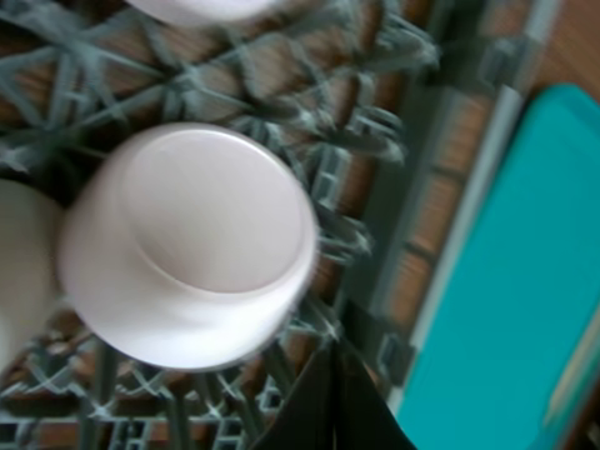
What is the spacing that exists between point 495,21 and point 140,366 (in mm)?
315

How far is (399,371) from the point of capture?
24.6 centimetres

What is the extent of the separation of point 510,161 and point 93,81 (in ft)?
1.081

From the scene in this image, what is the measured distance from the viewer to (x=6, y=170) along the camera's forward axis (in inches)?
8.77

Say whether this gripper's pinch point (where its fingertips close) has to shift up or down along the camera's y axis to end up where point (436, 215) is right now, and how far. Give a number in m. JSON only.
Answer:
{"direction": "up", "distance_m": 0.040}

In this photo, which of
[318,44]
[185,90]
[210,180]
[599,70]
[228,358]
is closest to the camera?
[210,180]

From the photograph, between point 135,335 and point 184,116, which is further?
point 184,116

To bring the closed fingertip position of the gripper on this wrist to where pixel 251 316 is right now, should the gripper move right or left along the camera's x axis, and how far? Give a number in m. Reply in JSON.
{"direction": "left", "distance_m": 0.031}

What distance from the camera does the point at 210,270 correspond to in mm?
191

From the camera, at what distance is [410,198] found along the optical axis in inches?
10.39

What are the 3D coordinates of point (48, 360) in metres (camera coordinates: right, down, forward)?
(-0.148, 0.080, 0.252)

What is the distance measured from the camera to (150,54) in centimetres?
23.4

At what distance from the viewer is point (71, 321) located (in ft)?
0.857

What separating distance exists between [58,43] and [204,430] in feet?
0.885

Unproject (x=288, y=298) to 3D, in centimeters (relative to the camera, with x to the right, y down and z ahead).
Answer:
(-0.6, 3.8, 21.3)

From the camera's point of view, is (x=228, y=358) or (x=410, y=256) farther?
(x=410, y=256)

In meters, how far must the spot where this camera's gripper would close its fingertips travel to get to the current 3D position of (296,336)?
0.229

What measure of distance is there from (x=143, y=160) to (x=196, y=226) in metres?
0.036

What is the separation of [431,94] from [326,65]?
74 mm

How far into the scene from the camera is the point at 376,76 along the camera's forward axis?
28.6cm

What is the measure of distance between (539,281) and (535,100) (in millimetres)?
195

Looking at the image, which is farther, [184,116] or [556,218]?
[556,218]

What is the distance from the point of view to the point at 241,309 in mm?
203

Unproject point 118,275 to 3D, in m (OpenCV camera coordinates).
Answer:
(-0.077, 0.022, 0.179)

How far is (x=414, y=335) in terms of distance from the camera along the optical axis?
24.0 cm

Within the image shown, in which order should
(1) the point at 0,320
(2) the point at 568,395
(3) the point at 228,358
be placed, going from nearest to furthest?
(1) the point at 0,320 < (3) the point at 228,358 < (2) the point at 568,395

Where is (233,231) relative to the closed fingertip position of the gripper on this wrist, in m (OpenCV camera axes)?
(-0.038, -0.031, 0.095)
